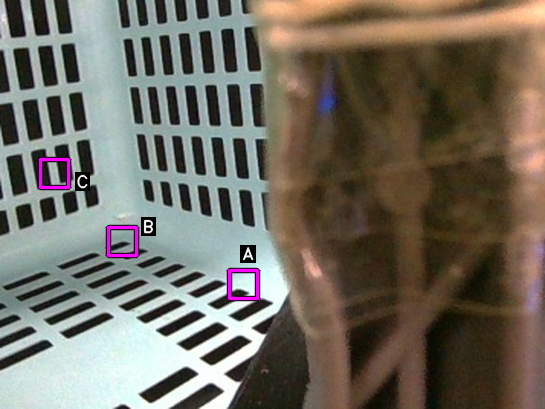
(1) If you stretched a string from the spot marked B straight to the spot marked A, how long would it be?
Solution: 97 millimetres.
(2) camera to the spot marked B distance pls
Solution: 368 millimetres.
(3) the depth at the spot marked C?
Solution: 341 millimetres.
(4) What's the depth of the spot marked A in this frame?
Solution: 309 millimetres.
